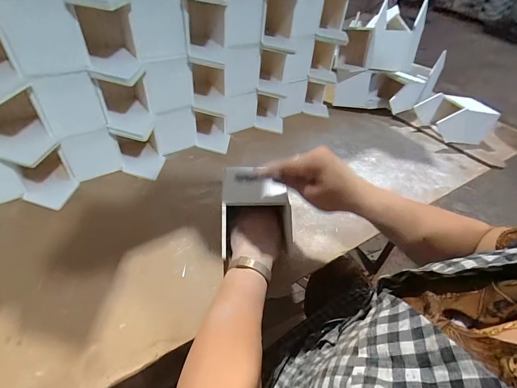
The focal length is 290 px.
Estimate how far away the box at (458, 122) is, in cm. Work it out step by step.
Edges: (420, 101), (486, 136)
Physical size ≈ 18.2 cm
Size in pixels = √((486 − 420)² + (136 − 101)²) = 75 px
Distance = focal length × physical size ÷ size in pixels = 290 × 18.2 ÷ 75 = 70.4 cm
